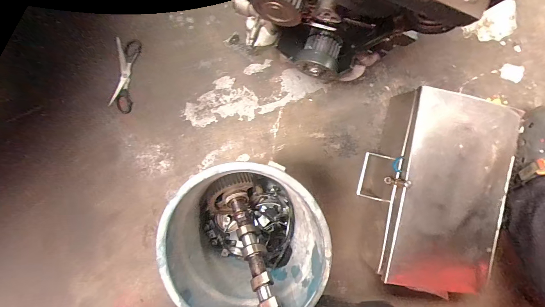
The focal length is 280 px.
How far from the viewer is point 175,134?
2.160ft

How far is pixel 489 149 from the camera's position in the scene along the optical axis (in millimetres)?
571

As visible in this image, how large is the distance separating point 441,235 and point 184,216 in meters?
0.50

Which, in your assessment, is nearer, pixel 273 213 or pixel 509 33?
pixel 273 213

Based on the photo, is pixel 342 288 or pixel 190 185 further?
pixel 342 288

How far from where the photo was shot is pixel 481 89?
2.281 feet

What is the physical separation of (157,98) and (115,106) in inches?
3.73

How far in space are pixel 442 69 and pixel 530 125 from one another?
0.22m

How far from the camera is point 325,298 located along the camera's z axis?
0.64m

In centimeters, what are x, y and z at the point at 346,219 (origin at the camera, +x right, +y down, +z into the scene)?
(18.4, 16.4, 68.8)

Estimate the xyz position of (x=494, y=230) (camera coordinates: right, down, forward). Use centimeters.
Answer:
(47.0, 16.2, 58.9)

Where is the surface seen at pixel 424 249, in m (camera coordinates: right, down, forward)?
(0.303, 0.193, 0.557)

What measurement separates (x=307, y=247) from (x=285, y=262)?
7.9cm

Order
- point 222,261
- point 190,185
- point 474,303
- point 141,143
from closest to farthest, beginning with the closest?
point 190,185
point 222,261
point 141,143
point 474,303

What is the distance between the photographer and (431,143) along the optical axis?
0.55 metres

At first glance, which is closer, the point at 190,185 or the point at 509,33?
the point at 190,185

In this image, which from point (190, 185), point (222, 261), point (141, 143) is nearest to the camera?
point (190, 185)

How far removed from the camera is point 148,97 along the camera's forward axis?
65.1cm

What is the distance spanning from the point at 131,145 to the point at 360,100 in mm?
557

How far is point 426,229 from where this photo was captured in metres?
0.55

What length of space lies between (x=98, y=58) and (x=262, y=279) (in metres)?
0.65

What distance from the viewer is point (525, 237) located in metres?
0.56

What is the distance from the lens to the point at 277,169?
43.5 centimetres
